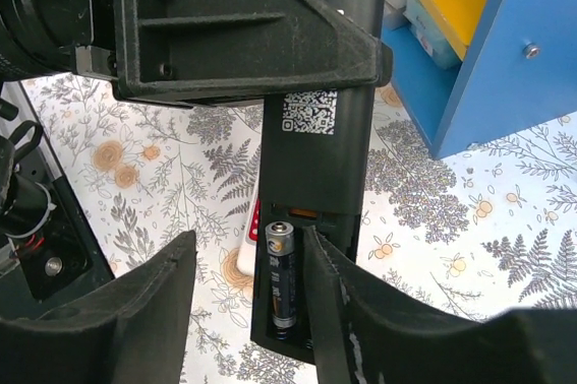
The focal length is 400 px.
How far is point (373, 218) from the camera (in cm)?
37.1
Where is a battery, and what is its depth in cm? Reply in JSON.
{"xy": [279, 233], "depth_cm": 13.9}
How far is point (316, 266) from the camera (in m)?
0.120
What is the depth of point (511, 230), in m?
0.341
